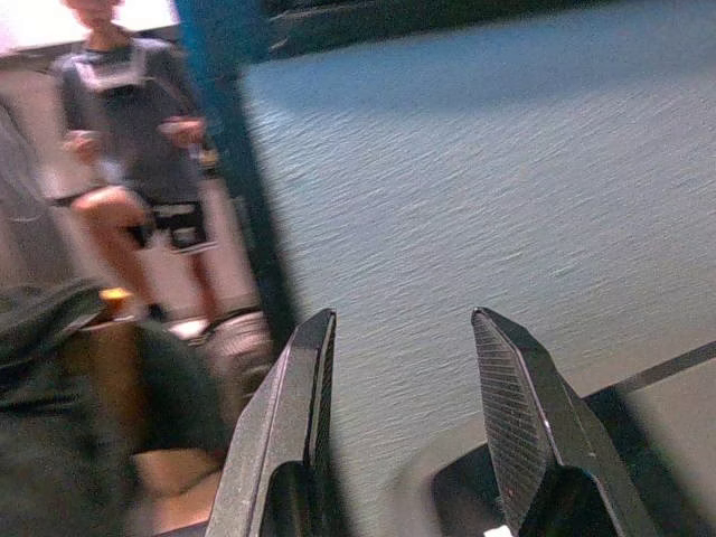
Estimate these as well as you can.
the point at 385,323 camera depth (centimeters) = 33
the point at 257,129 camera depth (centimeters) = 28
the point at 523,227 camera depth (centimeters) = 33
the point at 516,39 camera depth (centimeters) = 30
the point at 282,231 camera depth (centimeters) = 30
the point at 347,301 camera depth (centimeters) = 32
